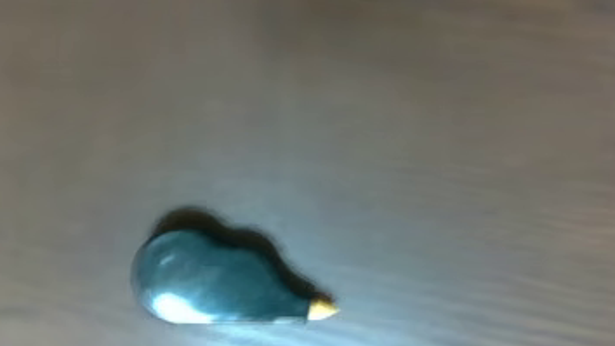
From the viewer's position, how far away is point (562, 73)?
0.265 m

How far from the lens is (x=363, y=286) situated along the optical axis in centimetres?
27.8

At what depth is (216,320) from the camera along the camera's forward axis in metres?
0.267

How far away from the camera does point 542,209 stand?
0.271m

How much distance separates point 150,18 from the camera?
0.267 meters

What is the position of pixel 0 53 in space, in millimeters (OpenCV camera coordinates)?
(-153, -60, 271)

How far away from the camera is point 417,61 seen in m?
0.266

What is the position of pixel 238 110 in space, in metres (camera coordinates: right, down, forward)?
(-0.033, -0.030, 0.270)

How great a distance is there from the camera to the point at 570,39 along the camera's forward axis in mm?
263

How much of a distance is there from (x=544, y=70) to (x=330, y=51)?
97 mm

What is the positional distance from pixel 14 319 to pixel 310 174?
0.571 ft

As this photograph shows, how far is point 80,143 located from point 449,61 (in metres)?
0.181

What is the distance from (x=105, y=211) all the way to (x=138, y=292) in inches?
1.77

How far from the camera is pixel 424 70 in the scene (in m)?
0.266

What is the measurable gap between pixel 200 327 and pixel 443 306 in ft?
0.398

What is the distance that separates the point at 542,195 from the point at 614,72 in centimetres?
6.3

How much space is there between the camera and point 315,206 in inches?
10.80

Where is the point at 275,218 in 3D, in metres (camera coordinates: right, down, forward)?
(-0.016, 0.022, 0.276)
